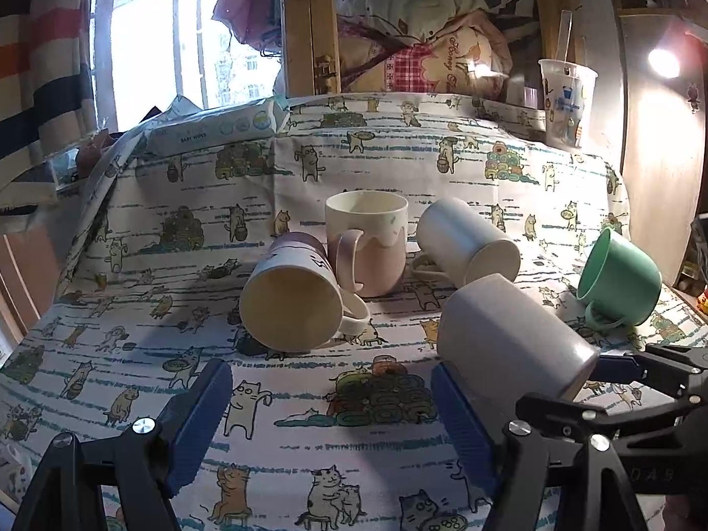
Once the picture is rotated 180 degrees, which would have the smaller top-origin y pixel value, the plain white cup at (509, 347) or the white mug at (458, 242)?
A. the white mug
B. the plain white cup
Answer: B.
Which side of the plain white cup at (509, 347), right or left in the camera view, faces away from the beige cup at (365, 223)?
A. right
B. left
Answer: A.
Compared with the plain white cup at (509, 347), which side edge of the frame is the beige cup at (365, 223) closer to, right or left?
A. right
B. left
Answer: B.
